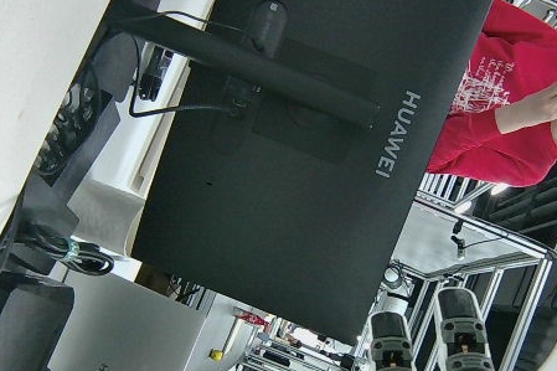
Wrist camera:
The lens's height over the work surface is 24.2cm.
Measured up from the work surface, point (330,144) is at 22.6cm.
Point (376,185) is 29.6cm above the work surface.
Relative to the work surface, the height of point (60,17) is 0.0cm.
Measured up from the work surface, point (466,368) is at 31.3cm.
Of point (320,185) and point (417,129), point (320,185) is lower.
